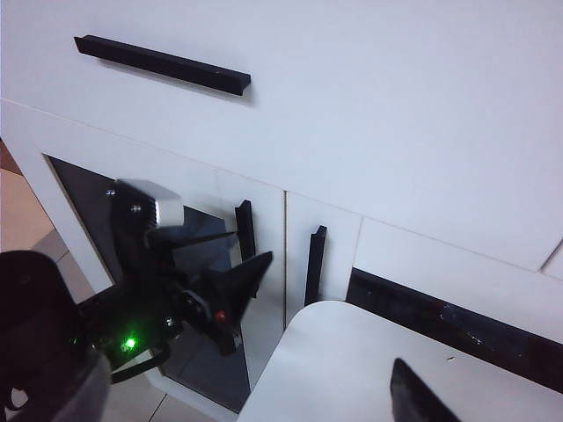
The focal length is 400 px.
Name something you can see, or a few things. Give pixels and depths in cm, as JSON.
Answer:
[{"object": "white tabletop", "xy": [352, 369], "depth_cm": 34.5}]

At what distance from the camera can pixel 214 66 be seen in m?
0.281

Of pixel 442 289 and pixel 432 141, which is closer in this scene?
pixel 432 141

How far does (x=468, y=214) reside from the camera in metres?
0.271

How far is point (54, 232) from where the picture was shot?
4.705 feet

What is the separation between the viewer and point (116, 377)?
29.1cm

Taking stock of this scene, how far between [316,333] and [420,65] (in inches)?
9.77

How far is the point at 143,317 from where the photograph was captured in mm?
298

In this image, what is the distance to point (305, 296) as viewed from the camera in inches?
16.32

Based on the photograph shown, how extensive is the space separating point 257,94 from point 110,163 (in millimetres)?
227

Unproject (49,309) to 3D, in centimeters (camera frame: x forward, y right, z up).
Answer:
(24.0, -14.1, -5.9)

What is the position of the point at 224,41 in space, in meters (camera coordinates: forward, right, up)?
(0.265, -0.041, 0.111)

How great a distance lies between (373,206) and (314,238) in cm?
6.4

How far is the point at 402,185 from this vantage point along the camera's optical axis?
27.9cm

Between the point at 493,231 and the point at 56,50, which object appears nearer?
the point at 493,231

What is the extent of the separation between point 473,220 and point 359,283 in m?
0.136

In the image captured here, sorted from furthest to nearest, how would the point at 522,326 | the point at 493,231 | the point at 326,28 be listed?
the point at 522,326
the point at 493,231
the point at 326,28

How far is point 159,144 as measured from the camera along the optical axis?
1.217 feet
